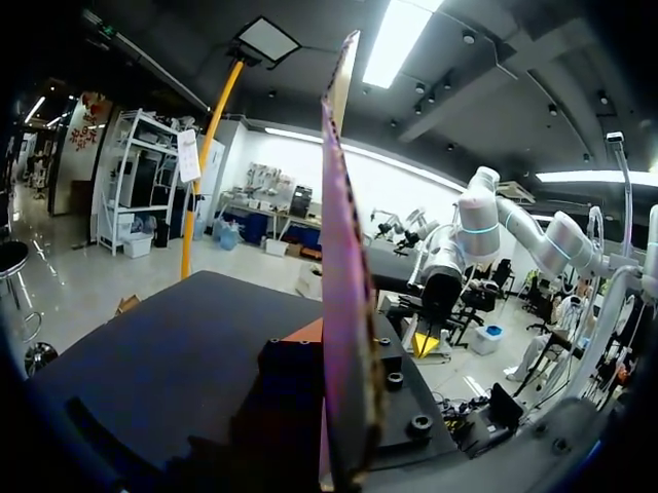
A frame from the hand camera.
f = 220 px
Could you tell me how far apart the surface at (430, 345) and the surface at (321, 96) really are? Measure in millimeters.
Close to 4637 millimeters.
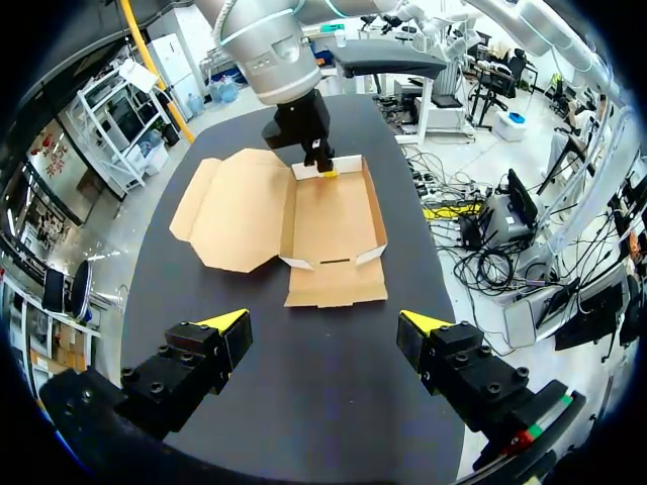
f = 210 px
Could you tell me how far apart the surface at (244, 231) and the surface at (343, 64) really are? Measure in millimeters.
Close to 1232 millimeters.
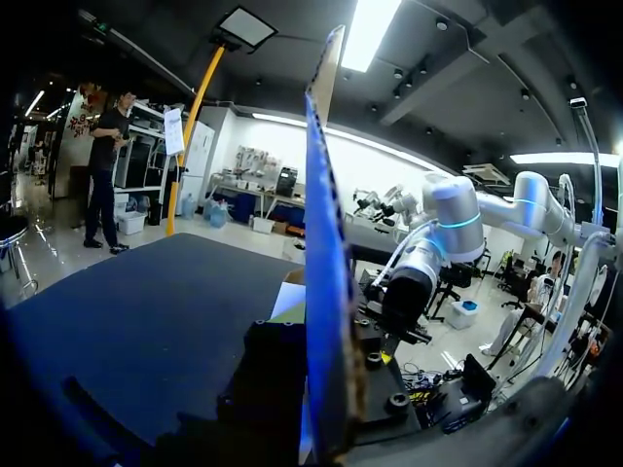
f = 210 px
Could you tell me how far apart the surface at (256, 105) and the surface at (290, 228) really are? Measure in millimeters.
Close to 2999 millimeters.
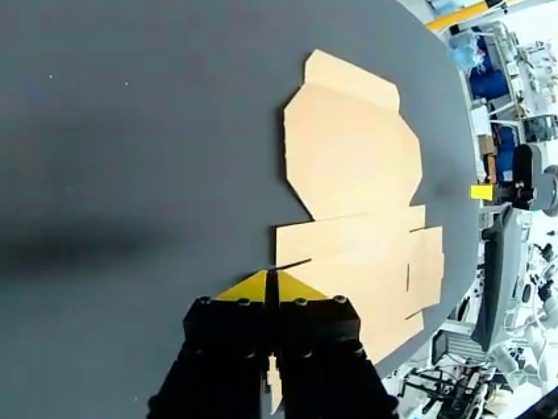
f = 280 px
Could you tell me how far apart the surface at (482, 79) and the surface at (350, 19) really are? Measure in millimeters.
Close to 4319 millimeters.
